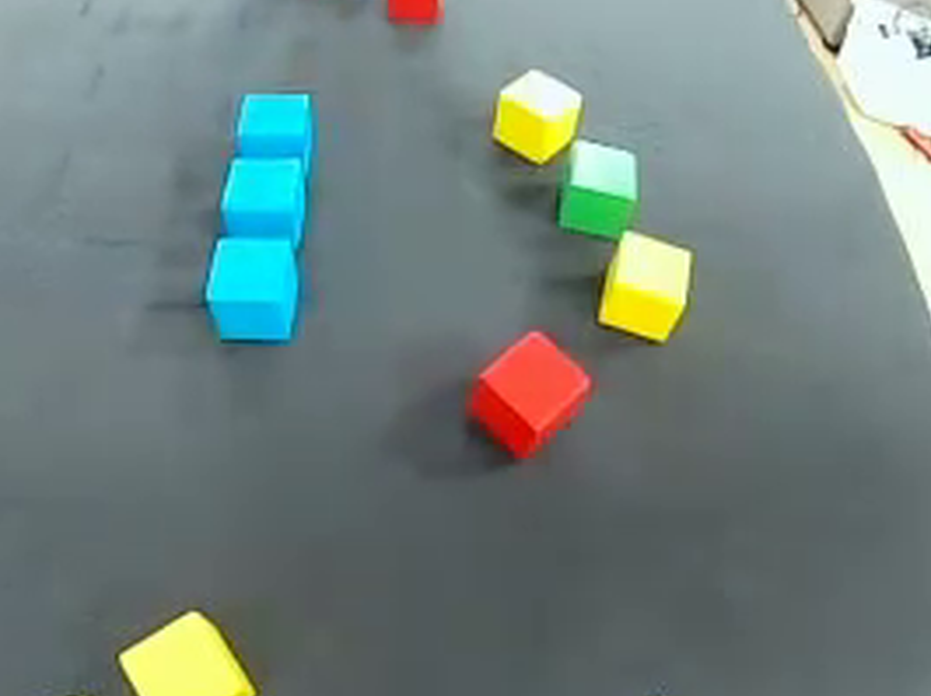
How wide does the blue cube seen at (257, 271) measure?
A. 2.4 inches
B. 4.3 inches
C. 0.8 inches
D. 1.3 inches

D. 1.3 inches

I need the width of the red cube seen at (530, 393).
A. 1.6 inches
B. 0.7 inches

A. 1.6 inches

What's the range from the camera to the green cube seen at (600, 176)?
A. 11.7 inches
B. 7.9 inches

A. 11.7 inches

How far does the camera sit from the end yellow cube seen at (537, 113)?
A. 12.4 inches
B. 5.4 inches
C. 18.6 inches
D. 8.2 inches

A. 12.4 inches

